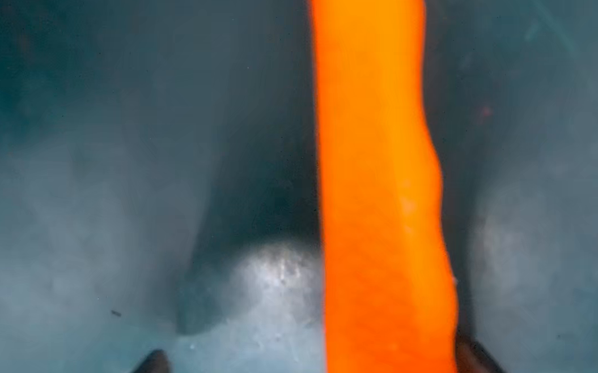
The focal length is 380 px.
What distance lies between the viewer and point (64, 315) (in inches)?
4.41

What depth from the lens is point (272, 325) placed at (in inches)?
4.05

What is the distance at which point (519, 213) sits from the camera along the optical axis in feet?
0.269

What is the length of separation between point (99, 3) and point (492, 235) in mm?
96

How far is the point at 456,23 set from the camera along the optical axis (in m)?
0.070

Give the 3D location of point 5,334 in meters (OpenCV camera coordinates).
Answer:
(-0.090, 0.042, 0.118)

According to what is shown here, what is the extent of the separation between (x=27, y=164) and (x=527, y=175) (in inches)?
4.56

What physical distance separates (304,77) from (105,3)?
4.3 cm

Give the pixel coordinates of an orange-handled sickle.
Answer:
[371,128]

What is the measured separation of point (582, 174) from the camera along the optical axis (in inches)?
3.04

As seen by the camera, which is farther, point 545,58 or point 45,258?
point 45,258

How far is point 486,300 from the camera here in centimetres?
9.1

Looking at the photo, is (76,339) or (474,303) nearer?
(474,303)

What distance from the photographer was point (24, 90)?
87 mm

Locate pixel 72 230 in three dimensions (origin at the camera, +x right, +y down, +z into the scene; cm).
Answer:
(-5.9, 1.1, 10.0)

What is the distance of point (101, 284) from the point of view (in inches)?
4.16

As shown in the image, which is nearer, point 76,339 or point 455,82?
point 455,82

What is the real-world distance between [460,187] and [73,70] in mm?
88
